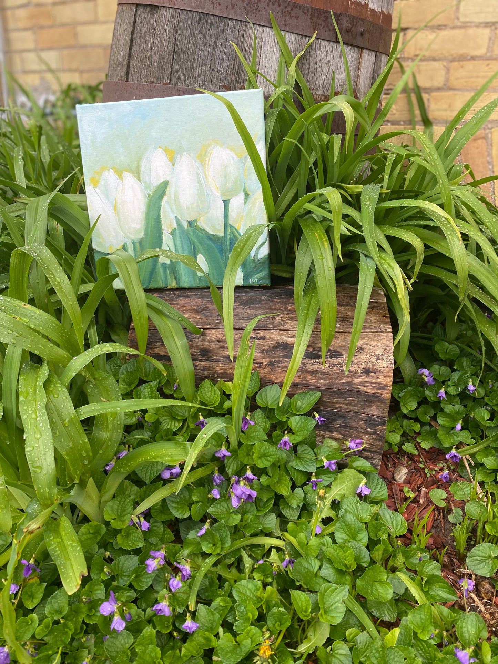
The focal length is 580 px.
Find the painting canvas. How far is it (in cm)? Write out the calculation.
Location: (176, 184)
Opposite edges: (113, 103), (252, 283)
Apparent span = sqrt((252 - 113)^2 + (283 - 103)^2) = 227 px
Real span ≈ 32.4 cm
Depth = focal length * real span / apparent span = 580 * 32.4 / 227 = 82.8 cm
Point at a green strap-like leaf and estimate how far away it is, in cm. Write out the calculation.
Location: (323, 280)
Opposite edges: (313, 219), (324, 365)
Apparent span = sqrt((324 - 313)^2 + (365 - 219)^2) = 146 px
Real span ≈ 17.6 cm
Depth = focal length * real span / apparent span = 580 * 17.6 / 146 = 69.9 cm
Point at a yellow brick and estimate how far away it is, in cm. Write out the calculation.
Location: (449, 42)
Opposite edges: (406, 46), (488, 39)
Apparent span = sqrt((488 - 406)^2 + (46 - 39)^2) = 82 px
Real span ≈ 18.9 cm
Depth = focal length * real span / apparent span = 580 * 18.9 / 82 = 133.7 cm
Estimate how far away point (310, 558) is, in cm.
64.8
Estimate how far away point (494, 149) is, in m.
1.360
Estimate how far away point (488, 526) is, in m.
0.698
